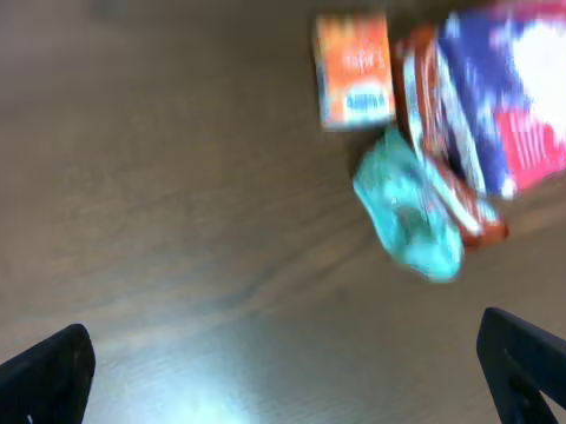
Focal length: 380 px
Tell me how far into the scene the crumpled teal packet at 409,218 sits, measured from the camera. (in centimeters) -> 29
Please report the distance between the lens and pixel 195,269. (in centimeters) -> 29
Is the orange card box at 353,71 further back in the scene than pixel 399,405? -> No.
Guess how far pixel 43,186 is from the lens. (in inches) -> 11
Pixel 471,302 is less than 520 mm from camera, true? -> Yes.
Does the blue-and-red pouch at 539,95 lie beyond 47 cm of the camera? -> No.
